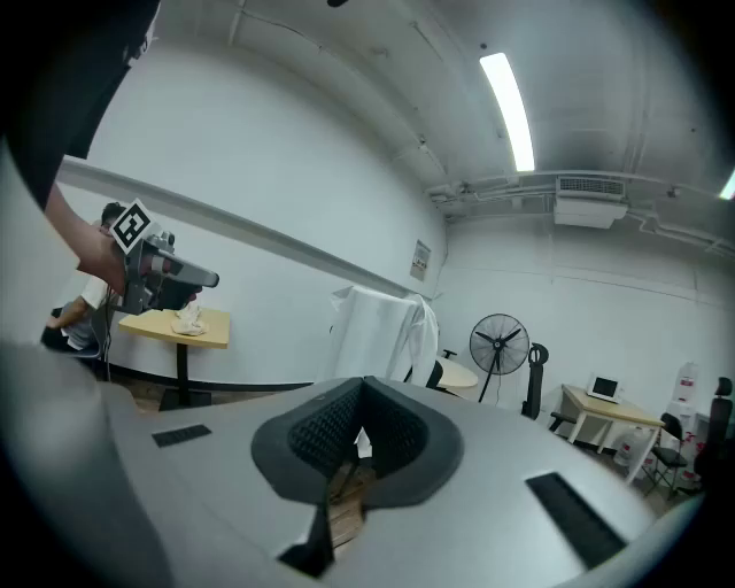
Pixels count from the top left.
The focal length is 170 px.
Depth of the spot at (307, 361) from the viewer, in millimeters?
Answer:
1742
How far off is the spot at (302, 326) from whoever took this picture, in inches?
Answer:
65.6
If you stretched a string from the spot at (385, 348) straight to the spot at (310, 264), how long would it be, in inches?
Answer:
52.9
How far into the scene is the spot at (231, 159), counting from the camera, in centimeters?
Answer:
90.5
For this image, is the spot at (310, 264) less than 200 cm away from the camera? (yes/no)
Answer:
Yes.
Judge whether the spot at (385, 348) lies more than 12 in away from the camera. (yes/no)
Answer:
Yes.
